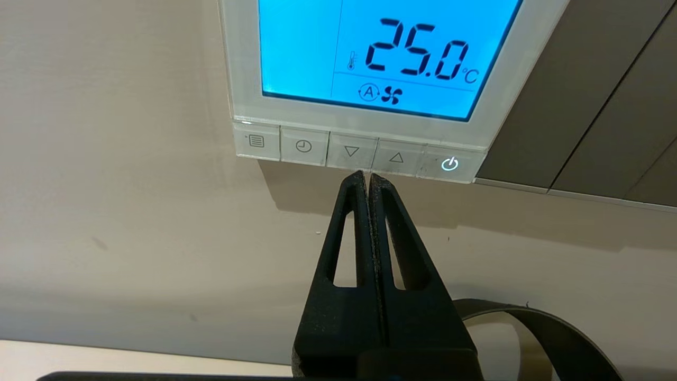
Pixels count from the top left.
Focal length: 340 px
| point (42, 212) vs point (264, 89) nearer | point (264, 89) |
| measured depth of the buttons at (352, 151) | 11.6 cm |
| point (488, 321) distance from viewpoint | 23.5 cm |
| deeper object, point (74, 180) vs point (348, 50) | point (74, 180) |
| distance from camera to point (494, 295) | 21.0 cm |
